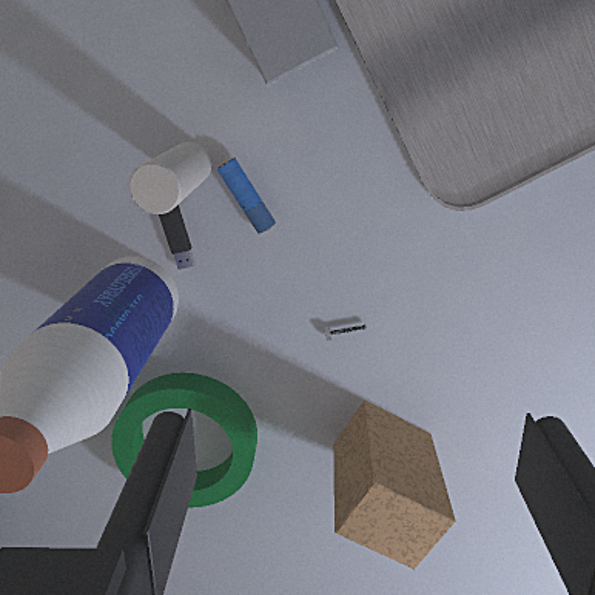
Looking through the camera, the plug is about 39 centimetres away.
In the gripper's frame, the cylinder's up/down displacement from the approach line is 2 centimetres up.
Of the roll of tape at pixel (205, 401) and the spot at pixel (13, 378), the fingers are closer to the spot at pixel (13, 378).
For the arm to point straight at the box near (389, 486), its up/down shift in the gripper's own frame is 17 centimetres down.
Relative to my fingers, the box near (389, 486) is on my right.
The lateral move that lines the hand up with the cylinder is 8 centimetres left.
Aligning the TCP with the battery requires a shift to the left.
